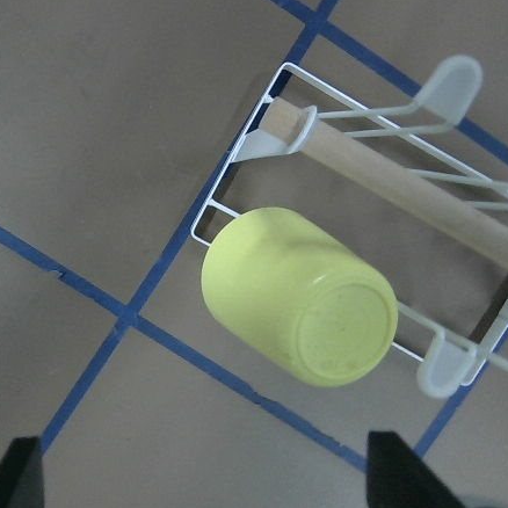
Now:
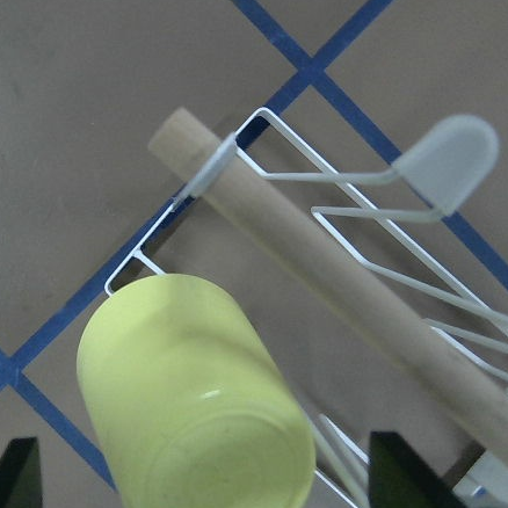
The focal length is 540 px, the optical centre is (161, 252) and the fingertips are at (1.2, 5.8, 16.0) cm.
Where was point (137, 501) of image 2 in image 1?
[291, 353]
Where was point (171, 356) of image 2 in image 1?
[287, 260]
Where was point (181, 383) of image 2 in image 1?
[302, 274]
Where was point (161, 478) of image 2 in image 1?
[305, 335]
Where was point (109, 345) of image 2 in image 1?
[234, 267]
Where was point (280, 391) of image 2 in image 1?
[367, 265]
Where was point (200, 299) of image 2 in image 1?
[287, 221]
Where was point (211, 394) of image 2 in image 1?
[324, 276]
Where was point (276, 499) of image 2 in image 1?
[377, 335]
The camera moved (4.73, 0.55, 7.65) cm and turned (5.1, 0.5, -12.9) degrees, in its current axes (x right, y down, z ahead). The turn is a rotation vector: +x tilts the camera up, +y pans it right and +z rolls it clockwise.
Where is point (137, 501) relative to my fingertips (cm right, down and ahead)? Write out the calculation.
Same point in image 1: (291, 353)
Lens distortion: small
Without the rotation = (291, 353) rotated by (-5.1, -0.5, 12.9) degrees = (257, 430)
Shift in x = 257 - 137 = 120 px
Pixels from centre = 257 - 161 = 96 px
Depth = (focal length · move right - pixels from centre · move ahead) / shift = (540 · 4.73 - 96 · 7.65) / 120 = (2554.2 - 734.4) / 120 = 1819.8 / 120 = 15.2 cm
Right of the camera = (x - centre x) · depth / focal length = (137 - 161) · 15.2 / 540 = -0.7 cm
Down from the camera = (y - centre y) · depth / focal length = (501 - 252) · 15.2 / 540 = 7.0 cm
From the fingertips = (right, down, depth) - fingertips = (-0.7, 7.0, 15.2) - (1.2, 5.8, 16.0) = (-1.9, 1.2, -0.8) cm
Between the fingers? maybe
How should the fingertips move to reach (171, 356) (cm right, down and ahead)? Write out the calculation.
Same point in image 1: (287, 260)
Lens distortion: small
Without the rotation = (287, 260) rotated by (-5.1, -0.5, 12.9) degrees = (273, 335)
Shift in x = 273 - 171 = 102 px
Pixels from centre = 273 - 161 = 112 px
Depth = (focal length · move right - pixels from centre · move ahead) / shift = (540 · 4.73 - 112 · 7.65) / 102 = (2554.2 - 856.8) / 102 = 1697.4 / 102 = 16.6 cm
Right of the camera = (x - centre x) · depth / focal length = (171 - 161) · 16.6 / 540 = 0.3 cm
Down from the camera = (y - centre y) · depth / focal length = (356 - 252) · 16.6 / 540 = 3.2 cm
From the fingertips = (right, down, depth) - fingertips = (0.3, 3.2, 16.6) - (1.2, 5.8, 16.0) = (-0.9, -2.6, 0.6) cm
Between the fingers? no
